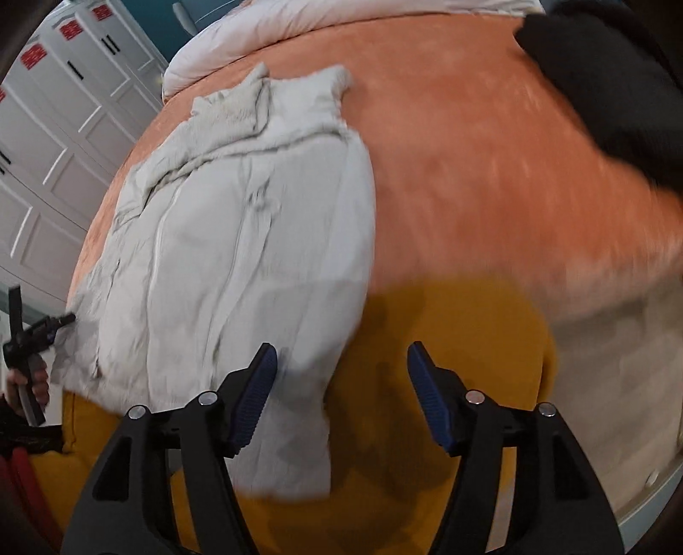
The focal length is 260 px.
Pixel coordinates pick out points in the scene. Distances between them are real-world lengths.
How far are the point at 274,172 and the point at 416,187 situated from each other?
0.434 feet

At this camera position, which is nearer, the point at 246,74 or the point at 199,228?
the point at 199,228

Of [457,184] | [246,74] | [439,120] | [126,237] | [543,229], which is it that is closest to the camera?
[543,229]

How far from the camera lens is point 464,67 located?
298 mm

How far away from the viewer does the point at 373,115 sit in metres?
0.283

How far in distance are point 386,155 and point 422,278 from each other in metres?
0.140

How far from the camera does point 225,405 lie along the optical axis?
0.242 feet

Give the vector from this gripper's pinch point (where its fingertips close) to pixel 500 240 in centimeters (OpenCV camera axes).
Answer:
(12.8, -6.6, 5.4)

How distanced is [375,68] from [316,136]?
10.65 inches

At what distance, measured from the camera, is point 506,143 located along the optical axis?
214mm

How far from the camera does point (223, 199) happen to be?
0.231 meters

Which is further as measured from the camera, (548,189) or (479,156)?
(479,156)

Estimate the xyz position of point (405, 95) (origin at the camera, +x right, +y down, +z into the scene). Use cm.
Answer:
(8.8, -24.7, 28.7)

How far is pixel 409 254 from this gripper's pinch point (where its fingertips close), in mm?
103

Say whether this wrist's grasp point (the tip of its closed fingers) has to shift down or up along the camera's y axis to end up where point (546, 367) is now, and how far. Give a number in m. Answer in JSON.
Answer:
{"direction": "down", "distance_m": 0.027}

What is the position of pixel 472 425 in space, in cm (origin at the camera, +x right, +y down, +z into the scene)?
(4.0, 4.5, 6.3)

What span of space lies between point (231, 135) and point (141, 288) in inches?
8.79

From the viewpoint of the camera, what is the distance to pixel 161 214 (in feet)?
0.919

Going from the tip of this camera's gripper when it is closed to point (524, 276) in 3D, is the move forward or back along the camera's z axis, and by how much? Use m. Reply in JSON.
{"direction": "forward", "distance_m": 0.038}

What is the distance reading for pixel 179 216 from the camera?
0.244 meters

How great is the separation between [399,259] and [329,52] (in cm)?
59.2

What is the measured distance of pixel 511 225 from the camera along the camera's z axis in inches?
7.25

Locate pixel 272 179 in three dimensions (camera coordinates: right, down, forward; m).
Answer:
(-0.063, -0.090, 0.225)

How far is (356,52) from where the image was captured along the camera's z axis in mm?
423

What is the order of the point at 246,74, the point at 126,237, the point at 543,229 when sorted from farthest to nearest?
the point at 246,74 > the point at 126,237 > the point at 543,229

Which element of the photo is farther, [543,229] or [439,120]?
[439,120]

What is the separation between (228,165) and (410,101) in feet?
0.791
